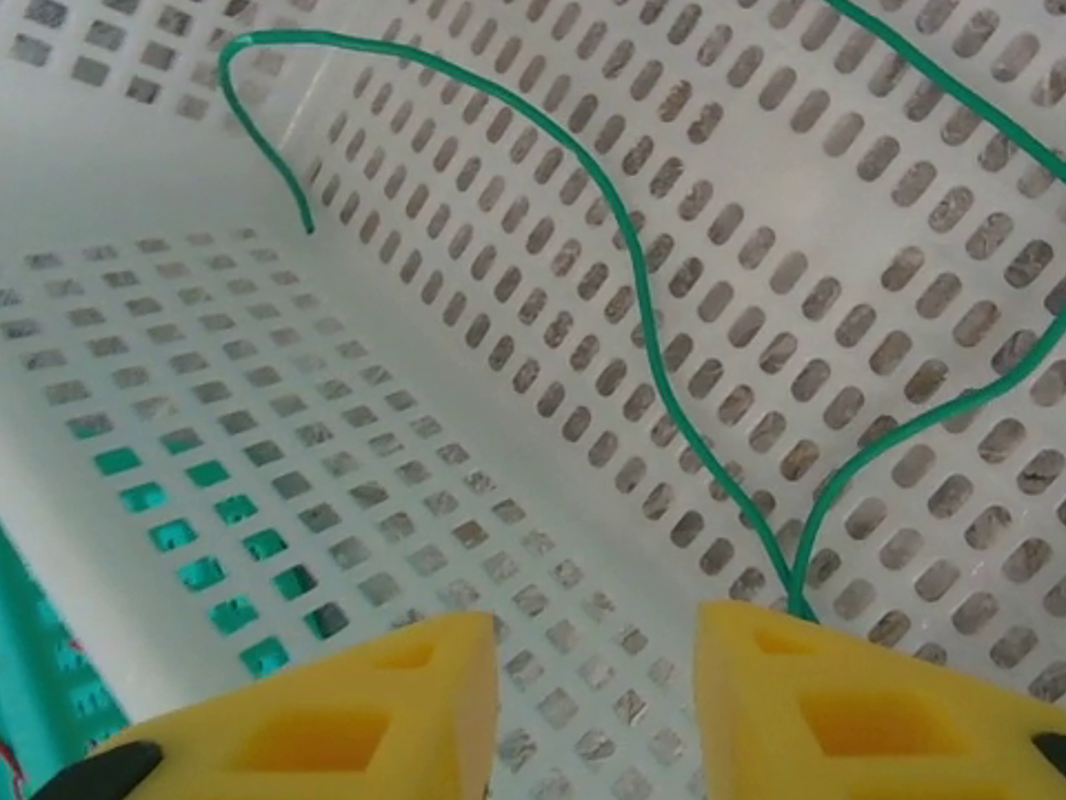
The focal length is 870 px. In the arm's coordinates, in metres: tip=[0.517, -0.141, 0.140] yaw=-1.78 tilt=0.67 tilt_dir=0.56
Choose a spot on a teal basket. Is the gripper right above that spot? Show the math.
Teal basket: at (27, 674)
Where the gripper would land: (837, 481)
Offset right in the picture ≈ -0.136 m
Offset up in the picture ≈ -0.031 m
Picture right, in the arm's axes = (cos(yaw), sin(yaw)) = (cos(-1.78), sin(-1.78)) = (-0.208, -0.978)
Picture up, in the arm's axes = (-sin(yaw), cos(yaw)) = (0.978, -0.208)
Move = offset right × picture right + offset up × picture up = -0.136 × (-0.208, -0.978) + (-0.031) × (0.978, -0.208) = (-0.002, 0.139) m
Goal = tip + move = (0.517, -0.141) + (-0.002, 0.139) = (0.515, -0.002) m
Length of the move = √((-0.002)² + 0.139²) = 0.139 m
Lined up (within 0.02 m)? 0.139 ≥ 0.02, so no
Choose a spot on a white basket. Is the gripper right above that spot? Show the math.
White basket: at (416, 378)
Where the gripper would land: (837, 481)
Offset right in the picture ≈ -0.107 m
Offset up in the picture ≈ 0.023 m
Picture right, in the arm's axes = (cos(yaw), sin(yaw)) = (cos(-1.78), sin(-1.78)) = (-0.208, -0.978)
Picture up, in the arm's axes = (-sin(yaw), cos(yaw)) = (0.978, -0.208)
Move = offset right × picture right + offset up × picture up = -0.107 × (-0.208, -0.978) + 0.023 × (0.978, -0.208) = (0.045, 0.100) m
Goal = tip + move = (0.517, -0.141) + (0.045, 0.100) = (0.562, -0.041) m
Length of the move = √(0.045² + 0.100²) = 0.110 m
Lined up (within 0.02 m)? 0.110 ≥ 0.02, so no
